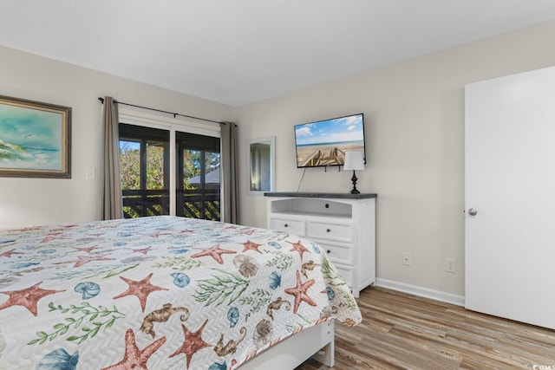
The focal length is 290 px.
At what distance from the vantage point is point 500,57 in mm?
2434

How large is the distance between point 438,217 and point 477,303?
766 millimetres

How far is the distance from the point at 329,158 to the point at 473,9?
182 cm

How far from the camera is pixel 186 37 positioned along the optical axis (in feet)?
8.11

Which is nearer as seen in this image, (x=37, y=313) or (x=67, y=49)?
(x=37, y=313)

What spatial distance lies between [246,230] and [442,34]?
231 centimetres

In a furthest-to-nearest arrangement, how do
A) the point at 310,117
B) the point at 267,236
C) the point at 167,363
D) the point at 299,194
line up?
the point at 310,117 → the point at 299,194 → the point at 267,236 → the point at 167,363

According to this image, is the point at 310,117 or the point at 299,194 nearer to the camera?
the point at 299,194

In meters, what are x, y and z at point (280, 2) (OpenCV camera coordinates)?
(0.02, -1.28, 2.01)

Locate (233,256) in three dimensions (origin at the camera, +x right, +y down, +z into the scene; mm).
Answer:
(-190, 309, 1250)

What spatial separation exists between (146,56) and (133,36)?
1.31ft

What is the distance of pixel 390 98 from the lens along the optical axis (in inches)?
119

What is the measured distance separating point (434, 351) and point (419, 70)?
8.03 ft

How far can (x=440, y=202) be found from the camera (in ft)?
8.92

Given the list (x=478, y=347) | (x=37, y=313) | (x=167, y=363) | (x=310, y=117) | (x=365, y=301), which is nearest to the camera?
(x=37, y=313)

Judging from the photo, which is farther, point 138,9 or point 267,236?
point 138,9

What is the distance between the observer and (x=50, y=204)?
2.88 meters

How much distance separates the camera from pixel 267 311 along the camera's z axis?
4.18ft

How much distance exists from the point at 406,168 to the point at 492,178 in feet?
2.41

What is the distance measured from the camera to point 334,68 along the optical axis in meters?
3.16

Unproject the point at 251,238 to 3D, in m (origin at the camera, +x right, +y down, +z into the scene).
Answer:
(-0.14, 0.28, 1.51)

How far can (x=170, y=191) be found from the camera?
383cm

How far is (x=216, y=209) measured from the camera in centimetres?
438
